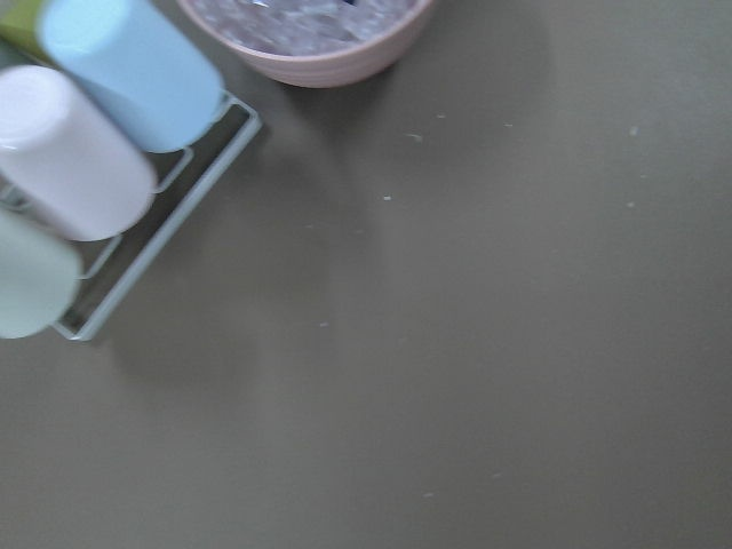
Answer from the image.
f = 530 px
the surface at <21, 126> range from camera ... 27 centimeters
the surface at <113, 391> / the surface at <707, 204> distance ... 47 centimeters
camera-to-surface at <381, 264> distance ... 41 centimeters
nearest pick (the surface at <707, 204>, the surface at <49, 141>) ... the surface at <49, 141>
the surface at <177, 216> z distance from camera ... 43 centimeters
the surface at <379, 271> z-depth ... 40 centimeters
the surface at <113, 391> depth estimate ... 41 centimeters
